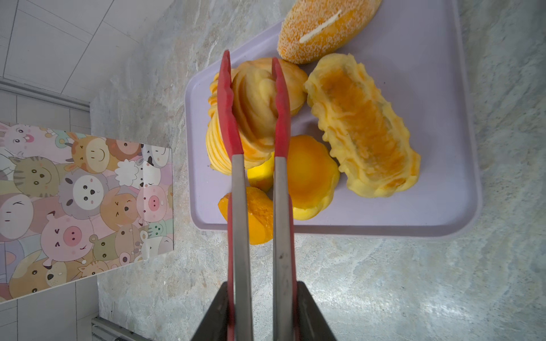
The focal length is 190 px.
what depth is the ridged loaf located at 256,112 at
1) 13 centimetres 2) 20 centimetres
1
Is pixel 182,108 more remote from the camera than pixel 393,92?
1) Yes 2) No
1
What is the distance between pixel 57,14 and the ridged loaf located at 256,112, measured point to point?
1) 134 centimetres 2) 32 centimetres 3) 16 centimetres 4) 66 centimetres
4
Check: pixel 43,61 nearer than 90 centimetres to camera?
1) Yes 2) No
1
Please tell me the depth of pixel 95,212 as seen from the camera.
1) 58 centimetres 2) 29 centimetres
2
